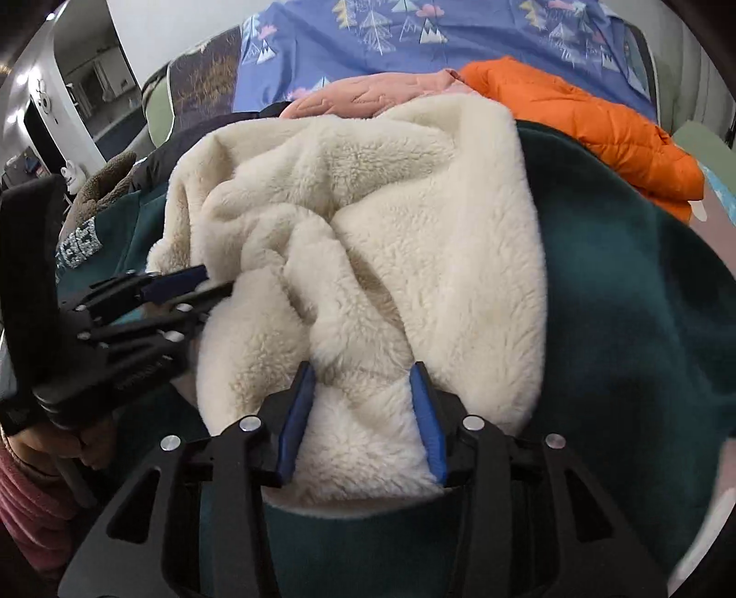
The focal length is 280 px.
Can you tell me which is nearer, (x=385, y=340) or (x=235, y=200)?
(x=385, y=340)

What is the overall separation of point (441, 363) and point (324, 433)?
0.169ft

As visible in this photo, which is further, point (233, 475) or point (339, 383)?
point (339, 383)

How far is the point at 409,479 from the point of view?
0.08 m

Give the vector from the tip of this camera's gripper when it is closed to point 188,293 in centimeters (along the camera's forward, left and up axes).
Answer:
(1.1, 10.1, 4.0)

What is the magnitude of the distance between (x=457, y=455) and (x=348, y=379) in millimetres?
55

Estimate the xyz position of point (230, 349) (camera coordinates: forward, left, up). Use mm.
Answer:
(108, 55, -21)

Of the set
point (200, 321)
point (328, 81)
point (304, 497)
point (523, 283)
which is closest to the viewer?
point (304, 497)

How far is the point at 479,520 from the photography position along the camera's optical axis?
0.04 metres

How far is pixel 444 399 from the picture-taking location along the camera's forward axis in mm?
92

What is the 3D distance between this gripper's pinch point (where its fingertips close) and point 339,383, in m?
0.02

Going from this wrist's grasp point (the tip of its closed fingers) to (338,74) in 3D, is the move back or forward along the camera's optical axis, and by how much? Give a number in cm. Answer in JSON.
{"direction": "forward", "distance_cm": 53.1}

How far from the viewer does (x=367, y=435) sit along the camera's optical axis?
0.09 meters

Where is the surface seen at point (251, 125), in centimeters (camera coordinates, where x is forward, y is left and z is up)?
(15.8, 7.7, 12.0)

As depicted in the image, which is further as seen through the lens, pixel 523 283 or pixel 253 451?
pixel 523 283

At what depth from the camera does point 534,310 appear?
0.09 meters

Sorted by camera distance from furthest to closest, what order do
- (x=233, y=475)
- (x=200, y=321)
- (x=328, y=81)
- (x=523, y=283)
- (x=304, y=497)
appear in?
(x=328, y=81)
(x=200, y=321)
(x=523, y=283)
(x=304, y=497)
(x=233, y=475)

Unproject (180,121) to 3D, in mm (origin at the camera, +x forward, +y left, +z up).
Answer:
(869, 808, 790)

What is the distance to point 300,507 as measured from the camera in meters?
0.07

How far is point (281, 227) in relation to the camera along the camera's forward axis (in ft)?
0.45

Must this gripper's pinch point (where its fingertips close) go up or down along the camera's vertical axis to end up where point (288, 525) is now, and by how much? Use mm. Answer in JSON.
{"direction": "down", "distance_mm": 81}

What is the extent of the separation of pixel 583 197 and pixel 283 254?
18.3 cm

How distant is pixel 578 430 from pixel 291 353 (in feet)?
0.47

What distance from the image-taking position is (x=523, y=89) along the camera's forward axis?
167mm

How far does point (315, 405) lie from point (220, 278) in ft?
0.31

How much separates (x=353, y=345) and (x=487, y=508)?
7.9 cm

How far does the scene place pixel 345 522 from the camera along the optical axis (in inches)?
4.21
